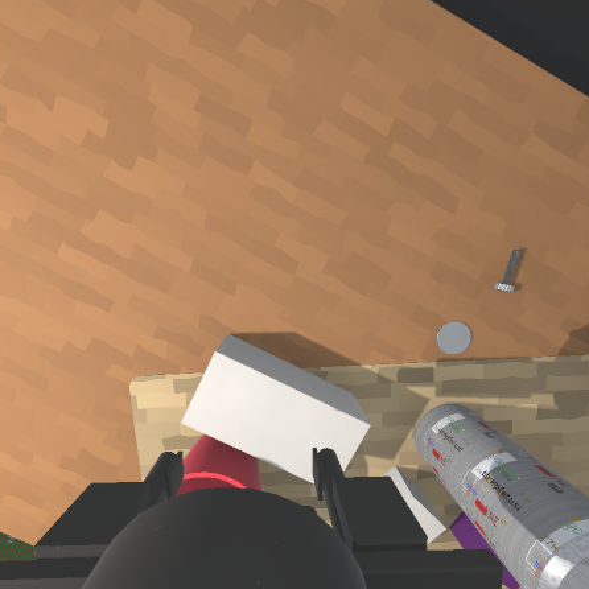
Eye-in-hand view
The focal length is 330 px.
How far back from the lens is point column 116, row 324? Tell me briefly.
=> Somewhere near 24.4 cm.
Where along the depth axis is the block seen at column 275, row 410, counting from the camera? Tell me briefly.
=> 20.0 cm, roughly.
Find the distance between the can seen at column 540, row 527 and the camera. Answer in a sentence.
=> That's 14.3 cm.
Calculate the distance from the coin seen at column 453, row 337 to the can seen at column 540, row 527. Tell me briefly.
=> About 13.4 cm apart.
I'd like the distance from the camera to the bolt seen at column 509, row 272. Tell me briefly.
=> Looks like 24.9 cm.
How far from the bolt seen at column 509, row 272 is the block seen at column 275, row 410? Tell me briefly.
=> About 19.3 cm apart.
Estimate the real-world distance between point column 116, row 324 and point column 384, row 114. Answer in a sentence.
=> The distance is about 24.5 cm.
